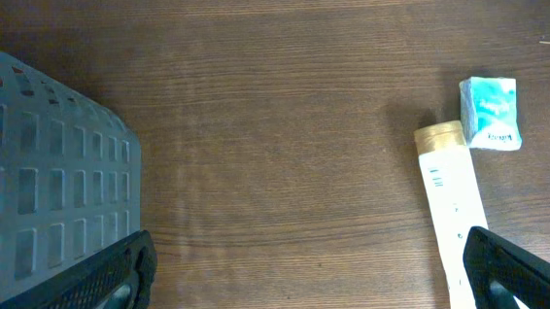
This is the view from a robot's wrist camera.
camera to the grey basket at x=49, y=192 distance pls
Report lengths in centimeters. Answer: roughly 19.8 centimeters
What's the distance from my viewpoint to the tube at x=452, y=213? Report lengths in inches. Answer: roughly 11.9 inches
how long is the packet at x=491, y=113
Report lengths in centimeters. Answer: roughly 7.5 centimeters
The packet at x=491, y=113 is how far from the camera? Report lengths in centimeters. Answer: roughly 32.0 centimeters
